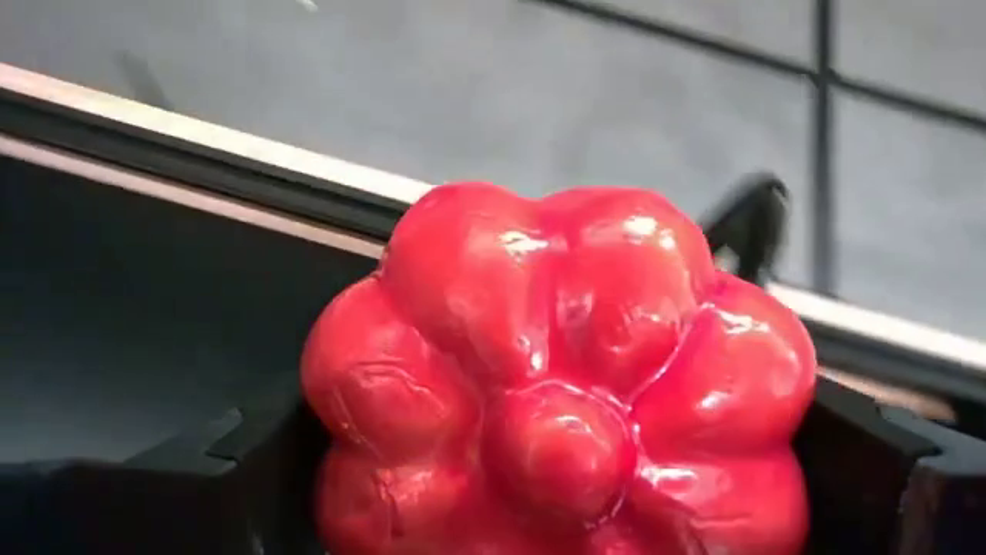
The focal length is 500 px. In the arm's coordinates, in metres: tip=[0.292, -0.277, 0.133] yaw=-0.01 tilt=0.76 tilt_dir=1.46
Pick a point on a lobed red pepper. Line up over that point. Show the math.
Lobed red pepper: at (563, 370)
Going straight down, the gripper lands at: (550, 363)
Offset right in the picture ≈ -0.005 m (as if seen from straight overhead; perspective puts the point's pixel right of the landing spot)
Offset up in the picture ≈ -0.009 m
Picture right, in the arm's axes = (cos(yaw), sin(yaw)) = (cos(-0.01), sin(-0.01)) = (1.000, -0.010)
Picture up, in the arm's axes = (-sin(yaw), cos(yaw)) = (0.010, 1.000)
Move = offset right * picture right + offset up * picture up = -0.005 * (1.000, -0.010) + (-0.009) * (0.010, 1.000) = (-0.005, -0.009) m
Goal = tip + move = (0.292, -0.277) + (-0.005, -0.009) = (0.287, -0.286) m
Distance to move = sqrt((-0.005)^2 + (-0.009)^2) = 0.010 m
Lined up before moving (within 0.02 m)? 0.010 < 0.02, so yes
